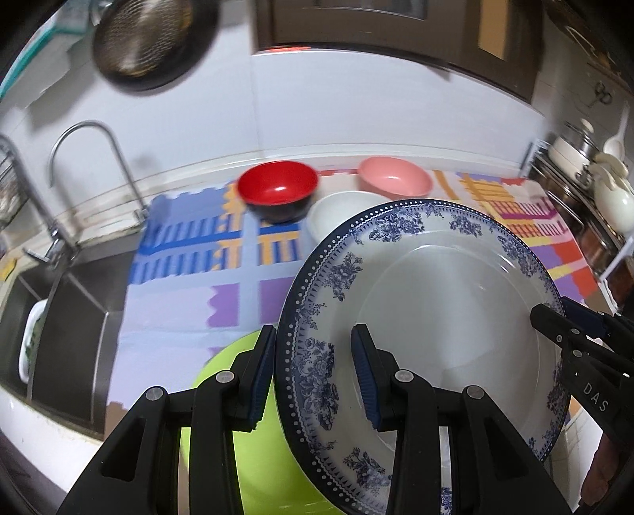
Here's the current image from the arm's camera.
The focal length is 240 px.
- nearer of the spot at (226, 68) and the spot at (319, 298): the spot at (319, 298)
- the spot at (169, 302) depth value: 11 inches
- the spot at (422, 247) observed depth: 6 inches
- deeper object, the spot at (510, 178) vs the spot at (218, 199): the spot at (510, 178)
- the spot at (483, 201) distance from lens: 16 inches
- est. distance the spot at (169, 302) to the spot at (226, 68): 14 inches
